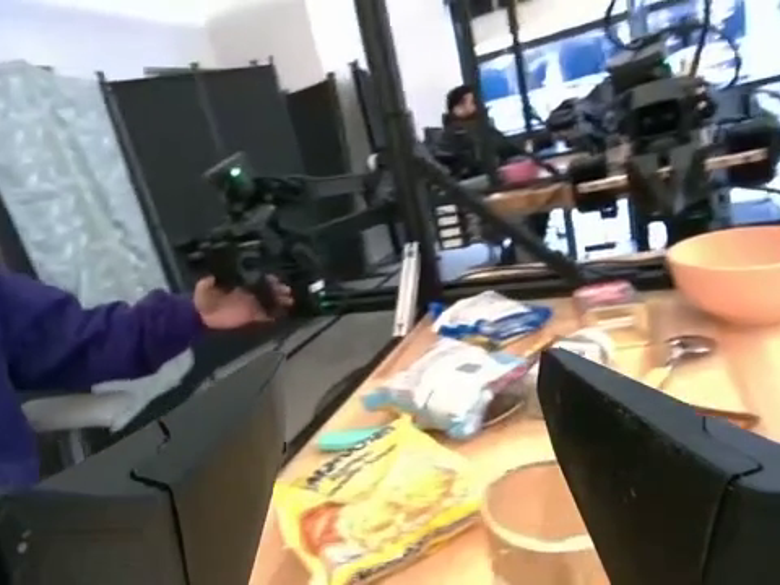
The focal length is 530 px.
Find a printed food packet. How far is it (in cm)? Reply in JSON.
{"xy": [385, 501], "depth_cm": 34.5}
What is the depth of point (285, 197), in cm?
89.5
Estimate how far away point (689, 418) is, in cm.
7.3
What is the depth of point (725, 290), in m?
0.515
